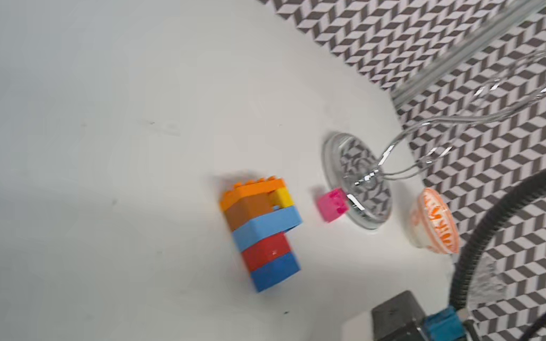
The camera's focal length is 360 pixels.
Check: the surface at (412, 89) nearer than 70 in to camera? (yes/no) Yes.
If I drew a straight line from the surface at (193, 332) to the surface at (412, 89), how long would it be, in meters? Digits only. 0.809
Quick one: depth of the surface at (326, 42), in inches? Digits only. 28.1
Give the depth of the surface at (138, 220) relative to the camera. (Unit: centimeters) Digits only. 28.5
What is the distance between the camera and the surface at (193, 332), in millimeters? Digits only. 272
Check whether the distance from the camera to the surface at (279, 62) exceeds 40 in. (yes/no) No.
